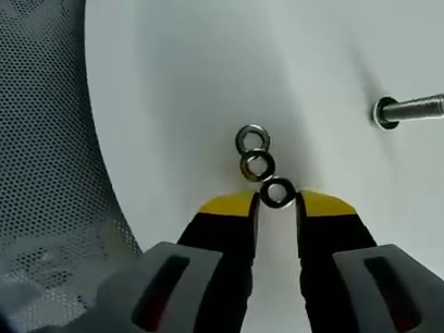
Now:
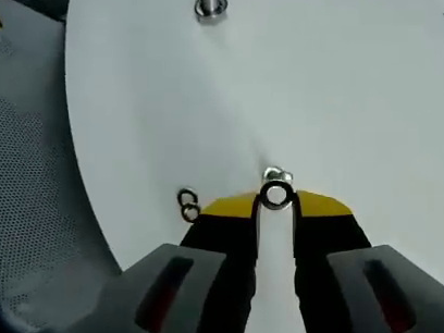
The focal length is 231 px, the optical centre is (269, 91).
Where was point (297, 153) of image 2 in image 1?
[410, 85]
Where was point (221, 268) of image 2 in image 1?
on the gripper
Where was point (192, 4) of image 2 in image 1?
out of view
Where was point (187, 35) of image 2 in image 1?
out of view
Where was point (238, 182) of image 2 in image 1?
[333, 118]
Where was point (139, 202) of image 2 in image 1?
[172, 146]
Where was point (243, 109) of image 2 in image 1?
[342, 14]
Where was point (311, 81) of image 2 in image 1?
out of view
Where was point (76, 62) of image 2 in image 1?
out of view
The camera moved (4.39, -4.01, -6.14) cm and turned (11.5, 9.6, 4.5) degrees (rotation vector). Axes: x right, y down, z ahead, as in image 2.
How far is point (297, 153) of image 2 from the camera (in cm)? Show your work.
Match in image 1: (410, 85)
Lens distortion: too large to triangulate
Estimated depth ≈ 20.3 cm
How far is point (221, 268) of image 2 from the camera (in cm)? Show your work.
Match in image 1: it moves with the camera, so can't triangulate
Estimated depth ≈ 4.9 cm
